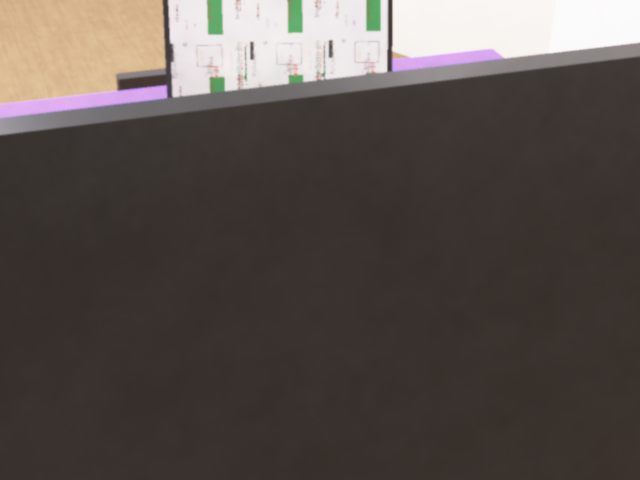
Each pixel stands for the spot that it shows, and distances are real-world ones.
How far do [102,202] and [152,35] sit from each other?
3874 millimetres

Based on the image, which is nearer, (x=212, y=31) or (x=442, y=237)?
(x=442, y=237)

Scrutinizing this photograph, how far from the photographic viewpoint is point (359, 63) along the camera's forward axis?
1748 mm

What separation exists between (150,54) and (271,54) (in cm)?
255.0

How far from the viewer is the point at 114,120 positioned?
1.847ft

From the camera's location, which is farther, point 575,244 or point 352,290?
point 575,244

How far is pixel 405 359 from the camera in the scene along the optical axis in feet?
2.37

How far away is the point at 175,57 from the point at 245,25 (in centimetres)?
11.9

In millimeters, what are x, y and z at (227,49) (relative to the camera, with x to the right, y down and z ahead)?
(-144, -296, 1710)

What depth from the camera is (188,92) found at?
1719 millimetres

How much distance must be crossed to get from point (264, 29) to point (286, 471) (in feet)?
3.57

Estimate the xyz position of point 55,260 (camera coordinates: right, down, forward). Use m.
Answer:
(-0.142, 0.011, 0.592)

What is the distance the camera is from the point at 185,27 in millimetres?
1691

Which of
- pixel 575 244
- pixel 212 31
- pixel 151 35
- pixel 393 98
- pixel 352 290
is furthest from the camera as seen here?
pixel 151 35

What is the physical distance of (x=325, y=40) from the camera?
5.675 ft

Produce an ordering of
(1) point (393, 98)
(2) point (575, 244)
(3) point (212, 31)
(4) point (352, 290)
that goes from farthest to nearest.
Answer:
(3) point (212, 31) → (2) point (575, 244) → (4) point (352, 290) → (1) point (393, 98)

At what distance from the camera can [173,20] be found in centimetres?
168.6

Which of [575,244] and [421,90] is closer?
[421,90]

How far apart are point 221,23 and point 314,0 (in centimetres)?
14.9

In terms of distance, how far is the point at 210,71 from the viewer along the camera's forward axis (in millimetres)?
1715

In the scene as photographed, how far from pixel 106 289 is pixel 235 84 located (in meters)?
1.15

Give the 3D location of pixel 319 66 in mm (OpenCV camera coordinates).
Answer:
(-1, -274, 1739)

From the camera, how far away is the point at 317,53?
173.3cm
